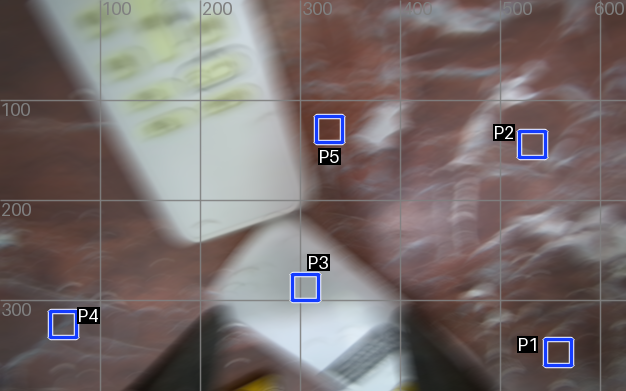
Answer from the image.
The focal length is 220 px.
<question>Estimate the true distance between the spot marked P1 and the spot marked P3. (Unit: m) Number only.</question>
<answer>0.17</answer>
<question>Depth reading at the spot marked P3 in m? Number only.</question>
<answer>0.09</answer>
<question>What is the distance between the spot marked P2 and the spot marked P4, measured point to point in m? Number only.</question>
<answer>0.24</answer>
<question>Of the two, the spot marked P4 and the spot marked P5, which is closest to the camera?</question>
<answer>spot marked P5</answer>
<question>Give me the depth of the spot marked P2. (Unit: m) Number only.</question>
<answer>0.09</answer>
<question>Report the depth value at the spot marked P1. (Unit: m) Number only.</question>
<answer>0.13</answer>
